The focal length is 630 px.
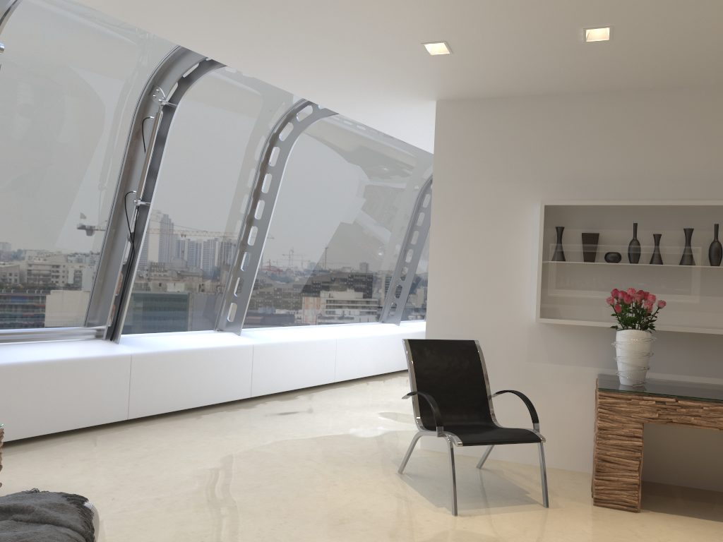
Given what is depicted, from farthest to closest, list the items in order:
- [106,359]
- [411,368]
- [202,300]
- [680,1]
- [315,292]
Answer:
[315,292], [202,300], [106,359], [411,368], [680,1]

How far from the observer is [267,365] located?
22.9 feet

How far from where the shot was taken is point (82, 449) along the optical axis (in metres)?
4.69

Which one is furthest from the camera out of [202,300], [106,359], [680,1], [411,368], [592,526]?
[202,300]

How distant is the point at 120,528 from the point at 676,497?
3525 mm

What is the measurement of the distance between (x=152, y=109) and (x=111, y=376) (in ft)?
7.55

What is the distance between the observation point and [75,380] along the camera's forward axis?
16.6ft

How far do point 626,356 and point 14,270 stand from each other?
462 cm

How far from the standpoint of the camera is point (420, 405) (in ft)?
14.3

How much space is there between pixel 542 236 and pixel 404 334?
499cm

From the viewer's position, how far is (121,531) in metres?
3.25

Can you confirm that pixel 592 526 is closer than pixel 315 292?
Yes

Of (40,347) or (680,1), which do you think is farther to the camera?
(40,347)

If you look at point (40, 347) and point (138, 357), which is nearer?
point (40, 347)

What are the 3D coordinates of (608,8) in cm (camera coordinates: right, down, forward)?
(134, -142, 339)

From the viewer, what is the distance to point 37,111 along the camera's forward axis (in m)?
4.74

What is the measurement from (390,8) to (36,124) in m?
2.94

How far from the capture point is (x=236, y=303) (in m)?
6.92

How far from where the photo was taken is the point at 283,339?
726 centimetres

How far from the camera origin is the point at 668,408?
386 centimetres

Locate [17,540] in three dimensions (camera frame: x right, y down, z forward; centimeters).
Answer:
(-110, 86, 200)

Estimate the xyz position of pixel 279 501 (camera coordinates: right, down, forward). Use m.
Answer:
(-0.50, 1.40, 3.81)

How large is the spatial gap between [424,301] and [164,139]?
6459 millimetres
